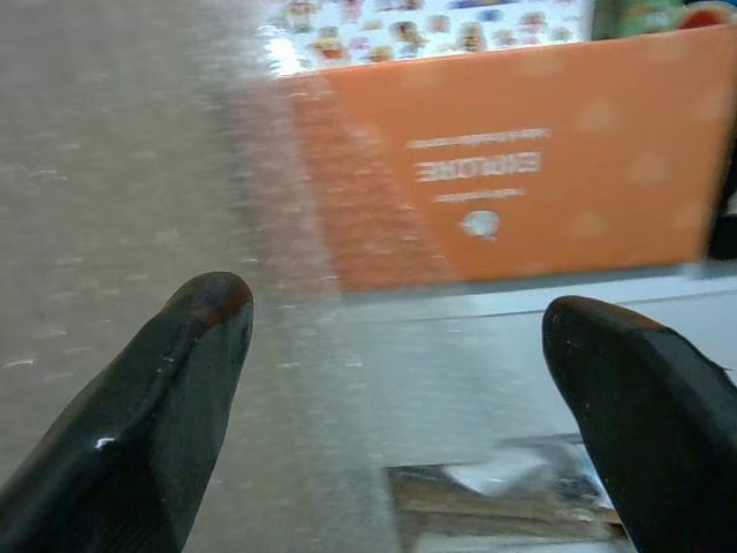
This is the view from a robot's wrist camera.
Q: Is the surface at [612, 282] or the surface at [635, 492] the nearer one? Answer in a sentence.
A: Between the surface at [635, 492] and the surface at [612, 282], the nearer to the camera turns out to be the surface at [635, 492].
Q: Length of the straight line joining the surface at [635, 492] and the surface at [641, 138] in inches? Answer in a sentence.
A: A string stretched from the surface at [635, 492] to the surface at [641, 138] would measure 9.9 inches.
Q: So how far away from us is the surface at [565, 533] in this picture in inches? Answer in a sentence.
A: The range from the camera to the surface at [565, 533] is 16.9 inches.
Q: I need to know which is nearer the camera, the surface at [526, 169] or the surface at [659, 355]. Answer in a sentence.
A: Out of the surface at [526, 169] and the surface at [659, 355], closest to the camera is the surface at [659, 355].
Q: If you measured straight from the surface at [565, 533] to the surface at [567, 68] with a ruler, what would you get in inches? Answer in a sentence.
A: The distance separating the surface at [565, 533] and the surface at [567, 68] is roughly 15.6 inches.
